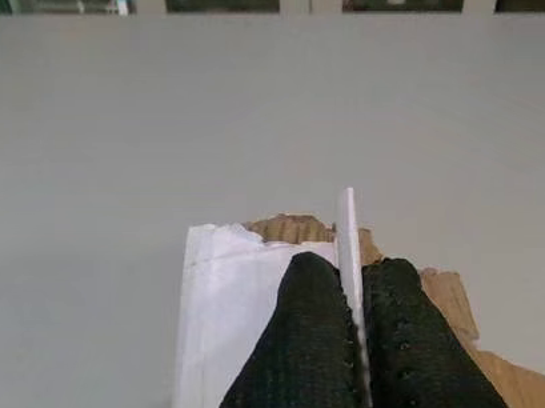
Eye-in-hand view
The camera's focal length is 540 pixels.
Of the pair the thin card scrap at <349, 223> and the spot at <301, 352>, the one farther out is the thin card scrap at <349, 223>.
The cardboard scrap at <223, 328> is at a depth of 124 millimeters.
Between the spot at <193, 359> and the spot at <455, 311>, the more distant from the lens is the spot at <455, 311>.
Comparing how far the spot at <9, 386> and the spot at <468, 394> are from the camera, the nearer is the spot at <468, 394>.
